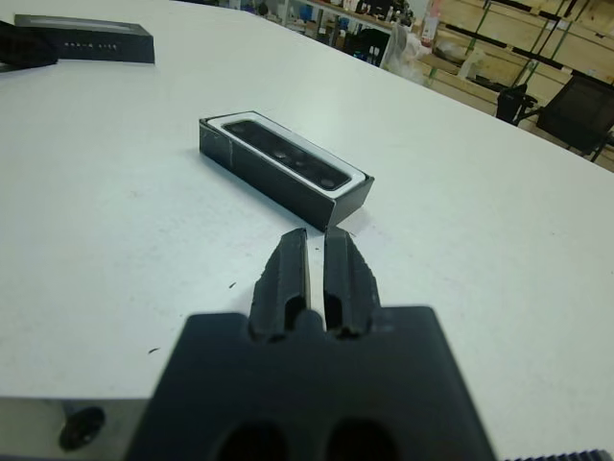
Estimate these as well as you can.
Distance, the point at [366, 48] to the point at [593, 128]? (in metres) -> About 2.51 m
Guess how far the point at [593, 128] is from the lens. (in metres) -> About 2.00 m
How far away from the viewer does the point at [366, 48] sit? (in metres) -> About 3.41 m
